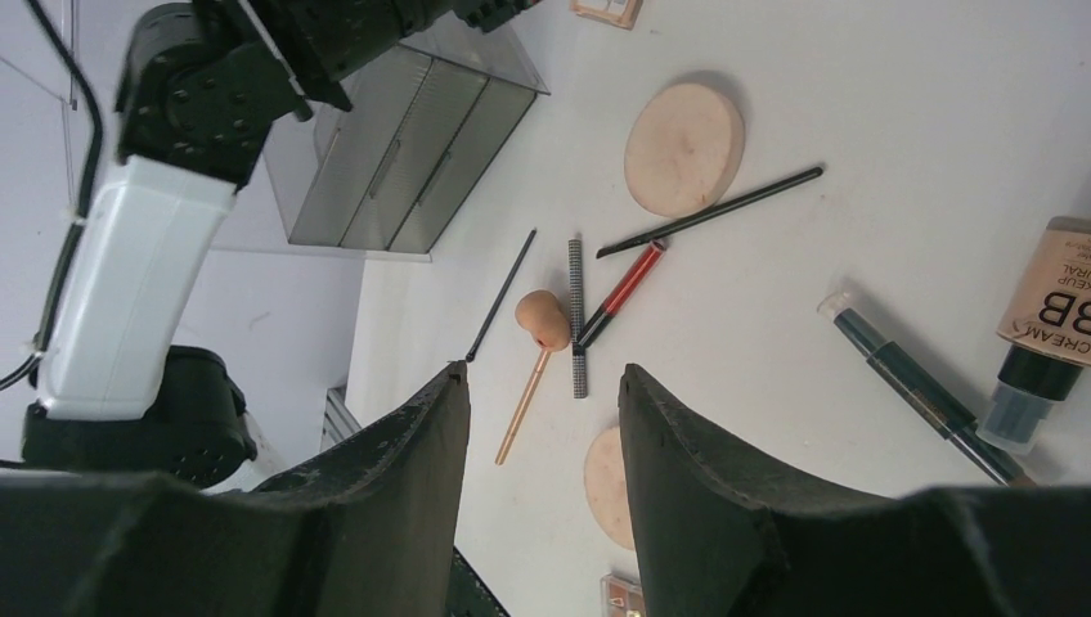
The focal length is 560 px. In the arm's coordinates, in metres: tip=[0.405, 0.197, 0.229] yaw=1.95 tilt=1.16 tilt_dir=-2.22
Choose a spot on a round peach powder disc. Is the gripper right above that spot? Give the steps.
Round peach powder disc: at (683, 151)
Going straight down, the gripper lands at: (858, 344)
Error right in the image ≈ -0.109 m
Error up in the image ≈ 0.124 m
Image right, in the arm's axes = (cos(yaw), sin(yaw)) = (cos(1.95), sin(1.95)) = (-0.370, 0.929)
Image up, in the arm's axes = (-sin(yaw), cos(yaw)) = (-0.929, -0.370)
Move = error right × image right + error up × image up = -0.109 × (-0.370, 0.929) + 0.124 × (-0.929, -0.370) = (-0.075, -0.147) m
Goal = tip + move = (0.405, 0.197) + (-0.075, -0.147) = (0.330, 0.050) m
Distance to move = √((-0.075)² + (-0.147)²) = 0.165 m
Lined up (within 0.02 m)? 0.165 ≥ 0.02, so no
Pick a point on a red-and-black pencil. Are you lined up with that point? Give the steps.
Red-and-black pencil: at (649, 257)
Going straight down, the gripper lands at: (858, 344)
Error right in the image ≈ -0.140 m
Error up in the image ≈ 0.056 m
Image right, in the arm's axes = (cos(yaw), sin(yaw)) = (cos(1.95), sin(1.95)) = (-0.370, 0.929)
Image up, in the arm's axes = (-sin(yaw), cos(yaw)) = (-0.929, -0.370)
Move = error right × image right + error up × image up = -0.140 × (-0.370, 0.929) + 0.056 × (-0.929, -0.370) = (0.000, -0.151) m
Goal = tip + move = (0.405, 0.197) + (0.000, -0.151) = (0.405, 0.046) m
Distance to move = √(0.000² + (-0.151)²) = 0.151 m
Lined up (within 0.02 m)? 0.151 ≥ 0.02, so no
